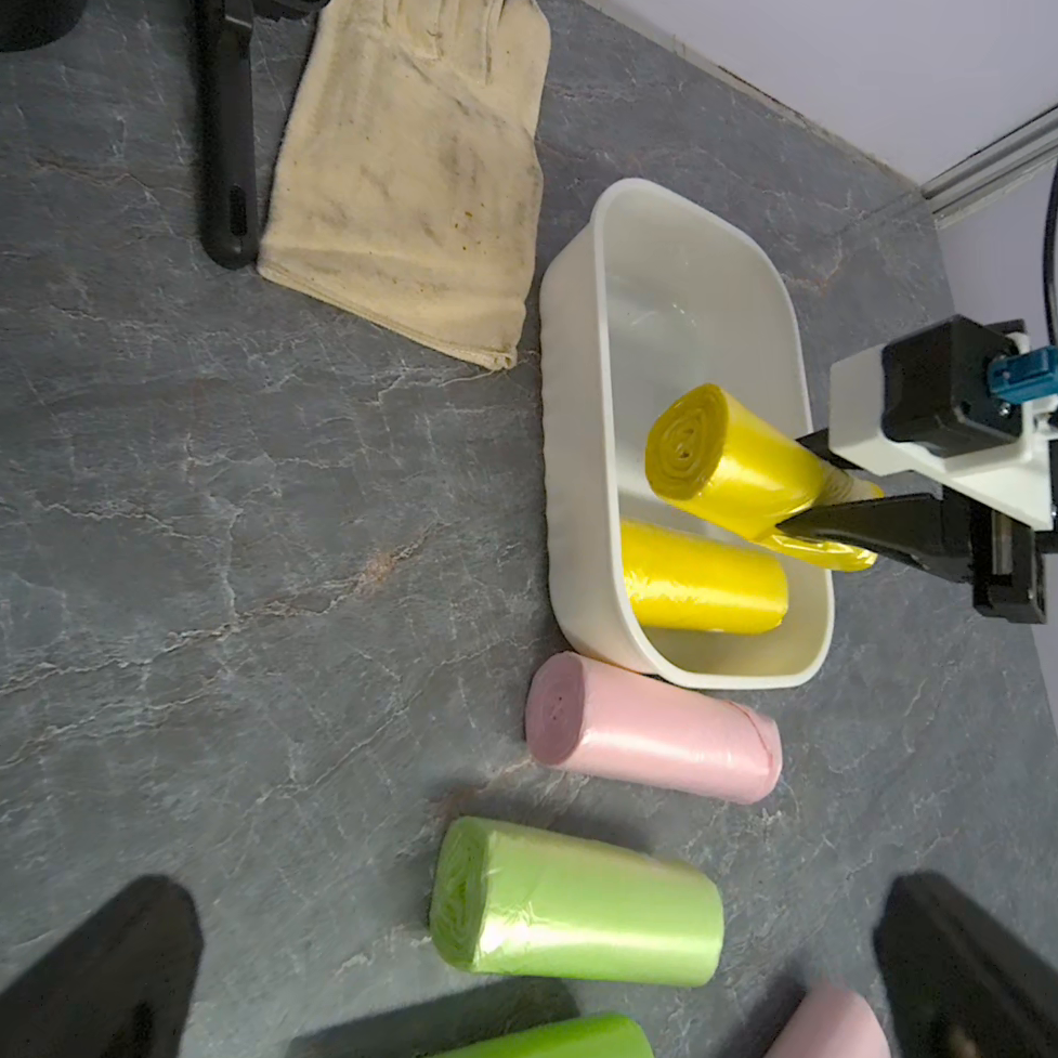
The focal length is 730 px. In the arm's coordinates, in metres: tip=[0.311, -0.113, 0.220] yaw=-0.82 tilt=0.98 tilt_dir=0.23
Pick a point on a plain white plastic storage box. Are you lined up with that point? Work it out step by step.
Plain white plastic storage box: pixel (573, 493)
Spot straight below the gripper: (170, 830)
Error right in the picture ≈ 0.146 m
Error up in the picture ≈ 0.133 m
Picture right, in the arm's axes = (cos(yaw), sin(yaw)) = (cos(-0.82), sin(-0.82)) = (0.682, -0.731)
Picture up, in the arm's axes = (-sin(yaw), cos(yaw)) = (0.731, 0.682)
Move = error right · picture right + error up · picture up = 0.146 · (0.682, -0.731) + 0.133 · (0.731, 0.682) = (0.197, -0.016) m
Target = tip + move = (0.311, -0.113) + (0.197, -0.016) = (0.508, -0.129) m
Distance to move = √(0.197² + (-0.016)²) = 0.198 m
Lined up (within 0.02 m)? 0.198 ≥ 0.02, so no
